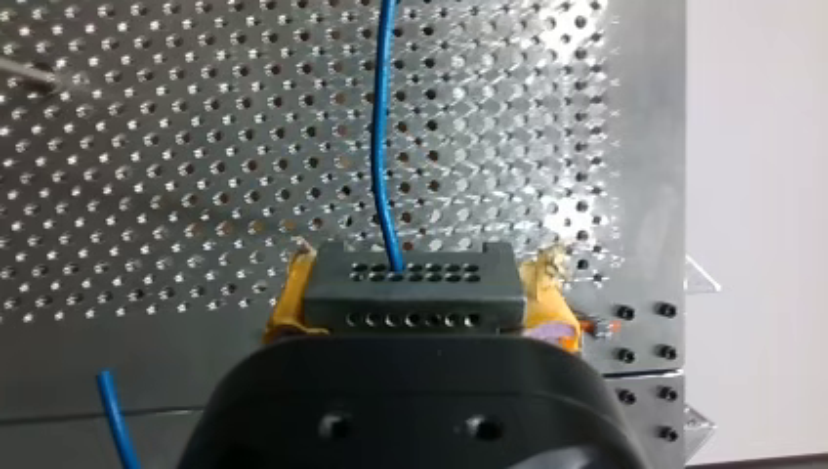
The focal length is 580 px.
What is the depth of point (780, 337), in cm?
45.0
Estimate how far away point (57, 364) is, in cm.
39.7
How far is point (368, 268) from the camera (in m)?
0.127
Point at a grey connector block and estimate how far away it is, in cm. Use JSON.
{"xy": [455, 294], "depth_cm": 11.7}
